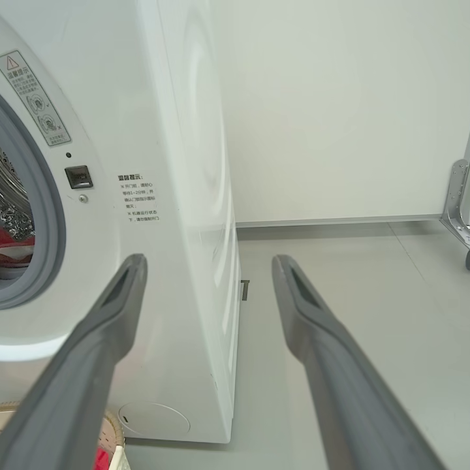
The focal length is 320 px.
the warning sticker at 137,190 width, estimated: 2.9 centimetres
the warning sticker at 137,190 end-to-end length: 4.0 centimetres
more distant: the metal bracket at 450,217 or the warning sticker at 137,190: The metal bracket
